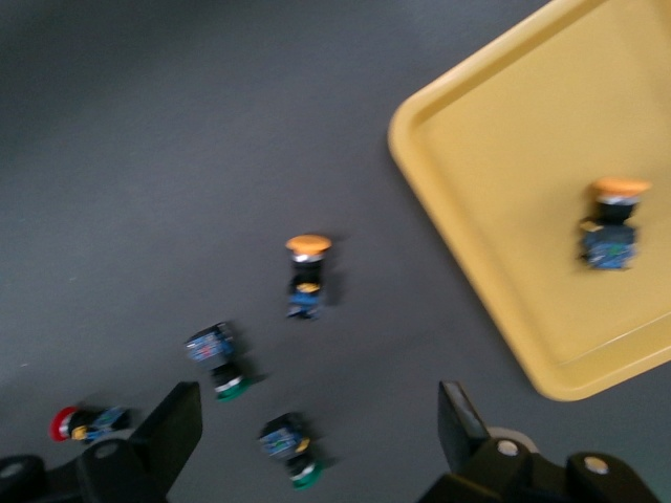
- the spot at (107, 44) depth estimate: 15.0 inches
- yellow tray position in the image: (439, 200)
